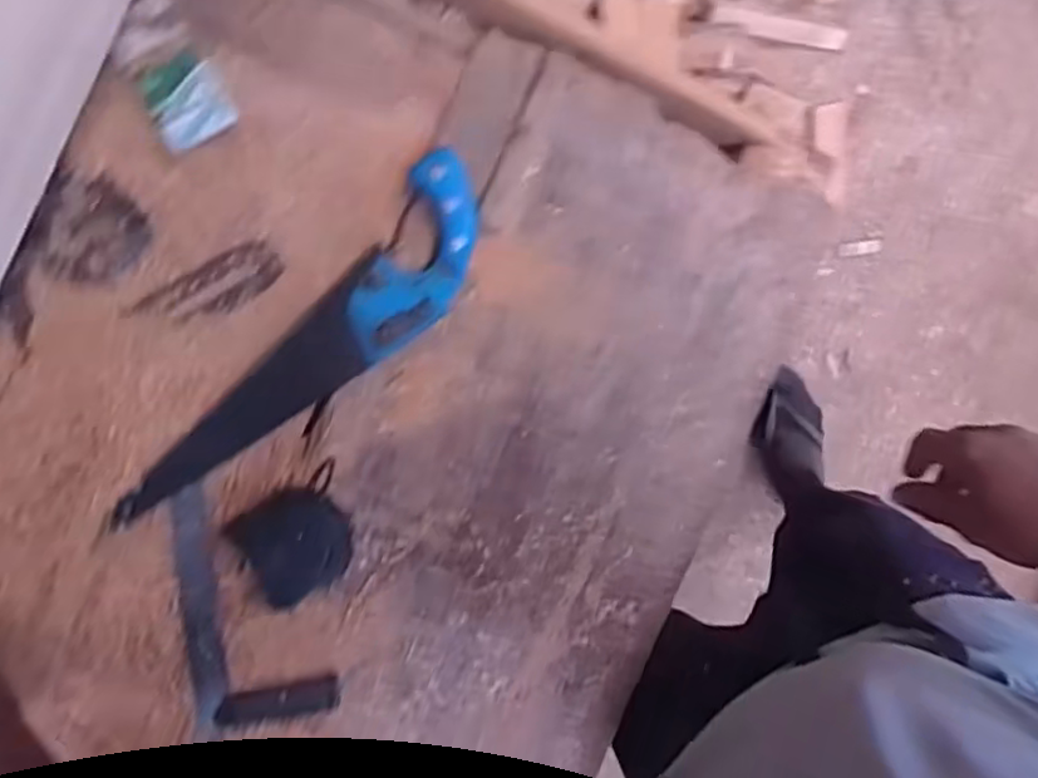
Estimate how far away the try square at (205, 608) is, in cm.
67.4
